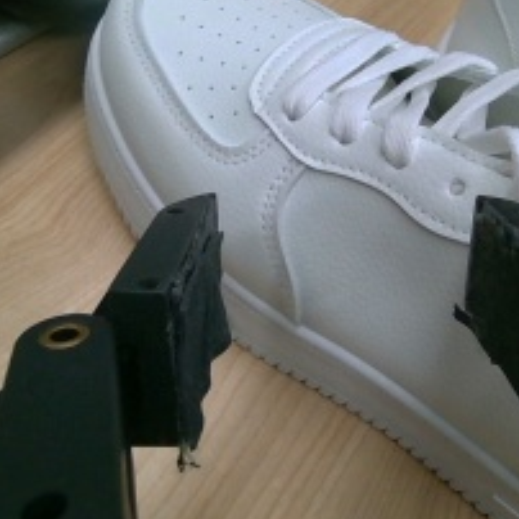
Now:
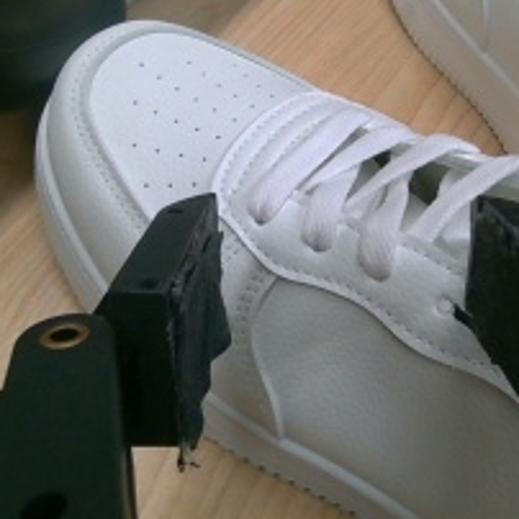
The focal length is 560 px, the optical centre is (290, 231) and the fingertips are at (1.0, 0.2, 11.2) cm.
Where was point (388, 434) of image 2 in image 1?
[397, 318]
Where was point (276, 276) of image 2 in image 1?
[304, 165]
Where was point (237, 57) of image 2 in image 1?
out of view
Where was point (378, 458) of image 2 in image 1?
[389, 342]
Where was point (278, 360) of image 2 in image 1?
[301, 246]
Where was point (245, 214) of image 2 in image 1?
[279, 112]
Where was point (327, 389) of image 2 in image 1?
[344, 274]
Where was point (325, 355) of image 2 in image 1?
[344, 241]
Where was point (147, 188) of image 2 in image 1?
[190, 91]
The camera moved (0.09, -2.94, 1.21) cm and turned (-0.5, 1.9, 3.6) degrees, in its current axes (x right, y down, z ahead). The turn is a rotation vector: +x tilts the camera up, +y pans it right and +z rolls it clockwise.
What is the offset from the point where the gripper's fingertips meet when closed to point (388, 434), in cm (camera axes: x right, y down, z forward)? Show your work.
Match in image 1: (397, 318)
Lens distortion: small
Without the rotation = (397, 318) rotated by (0.5, -1.9, -3.6) degrees = (383, 306)
Parallax in y = 306 - 434 = -128 px
Pixels from centre = 306 - 231 = 75 px
Depth = (focal length * move down - pixels from centre * move ahead) / parallax = (560 * (-2.94) - 75 * 1.21) / (-128) = (-1646.4 - 90.75) / (-128) = -1737.15 / (-128) = 13.6 cm
Right of the camera = (x - centre x) * depth / focal length = (388 - 290) * 13.6 / 560 = 2.4 cm
Down from the camera = (y - centre y) * depth / focal length = (434 - 231) * 13.6 / 560 = 4.9 cm
From the fingertips = (right, down, depth) - fingertips = (2.4, 4.9, 13.6) - (1.0, 0.2, 11.2) = (1.4, 4.7, 2.4) cm
Is that point where the fingertips would close? no
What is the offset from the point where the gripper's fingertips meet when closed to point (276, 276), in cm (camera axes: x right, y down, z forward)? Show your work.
Match in image 1: (304, 165)
Lens distortion: small
Without the rotation = (304, 165) rotated by (0.5, -1.9, -3.6) degrees = (281, 160)
Parallax in y = 160 - 276 = -116 px
Pixels from centre = 160 - 231 = -71 px
Depth = (focal length * move down - pixels from centre * move ahead) / parallax = (560 * (-2.94) - (-71) * 1.21) / (-116) = (-1646.4 - (-85.91)) / (-116) = -1560.49 / (-116) = 13.5 cm
Right of the camera = (x - centre x) * depth / focal length = (276 - 290) * 13.5 / 560 = -0.3 cm
Down from the camera = (y - centre y) * depth / focal length = (276 - 231) * 13.5 / 560 = 1.1 cm
From the fingertips = (right, down, depth) - fingertips = (-0.3, 1.1, 13.5) - (1.0, 0.2, 11.2) = (-1.3, 0.9, 2.3) cm
Is that point where the fingertips would close? no
